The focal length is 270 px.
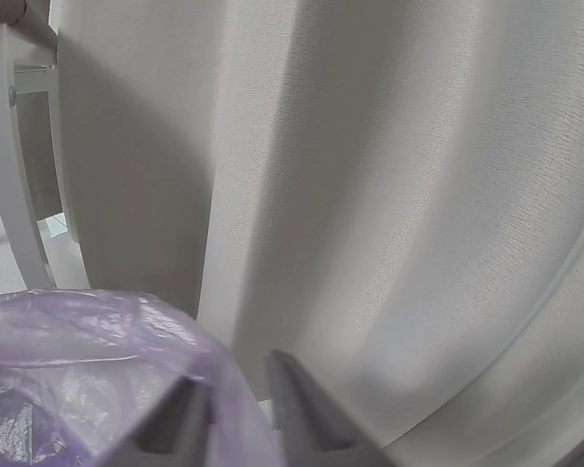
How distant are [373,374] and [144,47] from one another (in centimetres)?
33.2

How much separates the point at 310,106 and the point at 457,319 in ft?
0.451

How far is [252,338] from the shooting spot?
229 mm

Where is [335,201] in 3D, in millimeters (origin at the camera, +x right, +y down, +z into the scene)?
(28, -21, 174)

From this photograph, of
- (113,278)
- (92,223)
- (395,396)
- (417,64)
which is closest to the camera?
(417,64)

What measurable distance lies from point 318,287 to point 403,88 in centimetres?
15.4

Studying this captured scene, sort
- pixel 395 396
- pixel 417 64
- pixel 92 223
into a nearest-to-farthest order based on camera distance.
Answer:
pixel 417 64 → pixel 395 396 → pixel 92 223

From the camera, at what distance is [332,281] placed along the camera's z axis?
0.697 ft

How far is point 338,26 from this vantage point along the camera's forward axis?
4.44 inches

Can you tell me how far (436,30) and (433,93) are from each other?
0.037m

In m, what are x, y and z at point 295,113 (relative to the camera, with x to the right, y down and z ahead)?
(0.003, -0.061, 0.131)

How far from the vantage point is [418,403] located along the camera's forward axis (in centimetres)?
17.6

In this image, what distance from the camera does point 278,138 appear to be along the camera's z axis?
0.135 meters

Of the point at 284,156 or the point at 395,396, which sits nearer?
the point at 284,156

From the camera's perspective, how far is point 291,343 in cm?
25.7

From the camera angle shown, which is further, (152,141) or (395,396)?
(152,141)

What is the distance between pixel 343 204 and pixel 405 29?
11.4 cm

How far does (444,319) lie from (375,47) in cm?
15.3

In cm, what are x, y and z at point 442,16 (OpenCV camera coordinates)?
(9.2, -11.9, 11.7)

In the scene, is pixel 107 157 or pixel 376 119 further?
pixel 107 157

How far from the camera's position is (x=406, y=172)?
160 mm

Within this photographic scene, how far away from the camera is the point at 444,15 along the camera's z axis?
0.380ft

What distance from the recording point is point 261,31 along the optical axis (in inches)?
4.64
